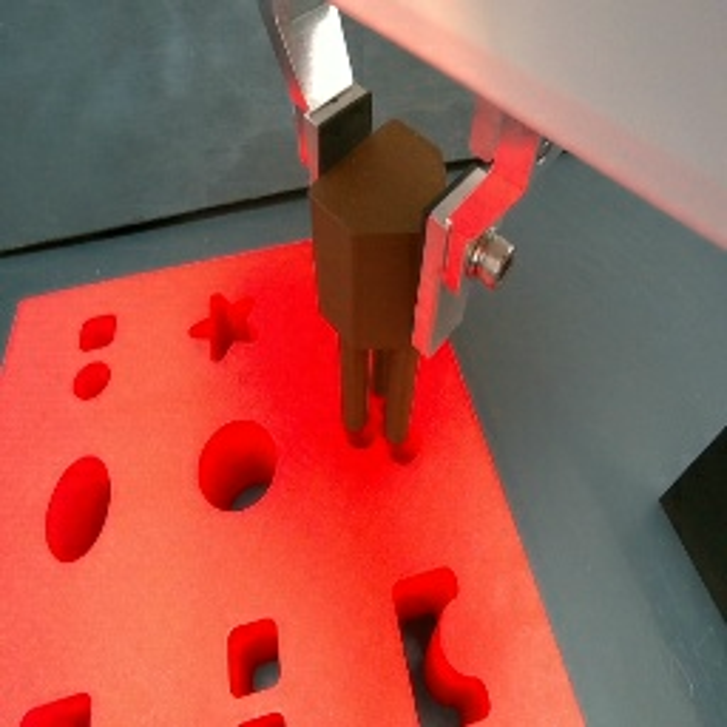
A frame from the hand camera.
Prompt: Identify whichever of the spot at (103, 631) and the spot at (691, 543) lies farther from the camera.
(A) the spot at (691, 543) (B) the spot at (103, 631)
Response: A

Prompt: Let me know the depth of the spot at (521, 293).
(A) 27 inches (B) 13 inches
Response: B

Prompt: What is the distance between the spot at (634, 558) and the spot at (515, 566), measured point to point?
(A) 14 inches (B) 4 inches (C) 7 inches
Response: B

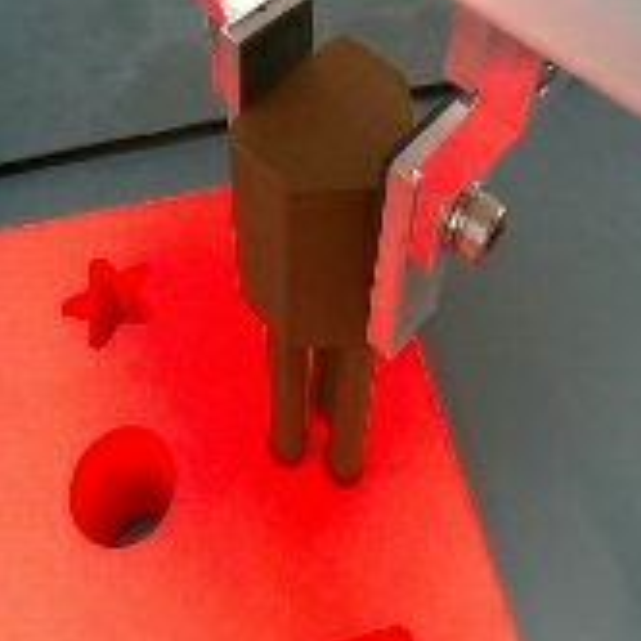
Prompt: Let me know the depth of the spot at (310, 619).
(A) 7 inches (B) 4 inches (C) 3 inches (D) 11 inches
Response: A

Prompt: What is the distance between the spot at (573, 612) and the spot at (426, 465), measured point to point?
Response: 3 inches

